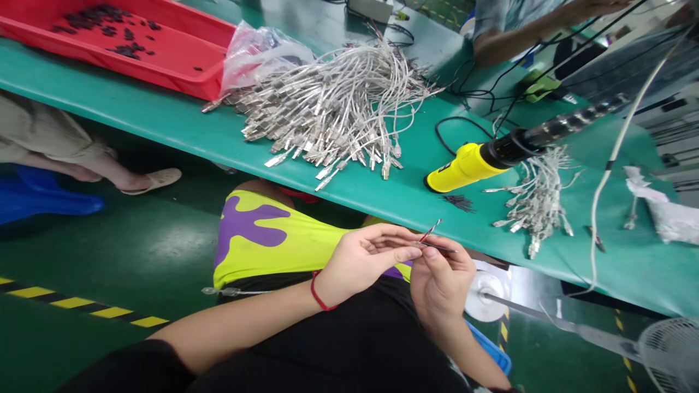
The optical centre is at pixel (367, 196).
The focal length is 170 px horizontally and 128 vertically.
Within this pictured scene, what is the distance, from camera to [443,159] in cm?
48.5

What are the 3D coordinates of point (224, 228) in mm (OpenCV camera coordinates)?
(-323, 95, 388)

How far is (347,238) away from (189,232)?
1161 millimetres

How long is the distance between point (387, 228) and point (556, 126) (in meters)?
0.26

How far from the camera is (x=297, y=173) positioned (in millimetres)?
356

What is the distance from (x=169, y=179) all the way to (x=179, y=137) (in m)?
0.92

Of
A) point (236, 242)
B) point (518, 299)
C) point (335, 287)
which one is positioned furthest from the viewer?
point (518, 299)

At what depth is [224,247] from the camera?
1.195 ft

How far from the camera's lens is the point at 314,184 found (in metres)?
0.35

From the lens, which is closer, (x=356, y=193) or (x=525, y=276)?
(x=356, y=193)

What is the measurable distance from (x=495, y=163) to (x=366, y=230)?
0.25 metres

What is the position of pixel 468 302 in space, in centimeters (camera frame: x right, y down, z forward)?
(66.0, 91.8, 111.8)

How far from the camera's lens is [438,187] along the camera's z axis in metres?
0.40

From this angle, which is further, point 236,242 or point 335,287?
point 236,242

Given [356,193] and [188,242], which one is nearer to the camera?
[356,193]

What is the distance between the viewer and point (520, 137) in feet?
0.81

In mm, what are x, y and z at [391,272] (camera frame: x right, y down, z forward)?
(52, 220, 374)

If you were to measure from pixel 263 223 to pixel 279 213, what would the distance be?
0.139ft

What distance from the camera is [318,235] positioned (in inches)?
15.31

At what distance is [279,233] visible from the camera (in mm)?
378

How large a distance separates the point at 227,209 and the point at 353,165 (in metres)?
0.33

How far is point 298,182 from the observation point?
1.152 ft

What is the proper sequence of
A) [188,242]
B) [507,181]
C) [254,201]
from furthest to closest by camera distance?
1. [188,242]
2. [507,181]
3. [254,201]
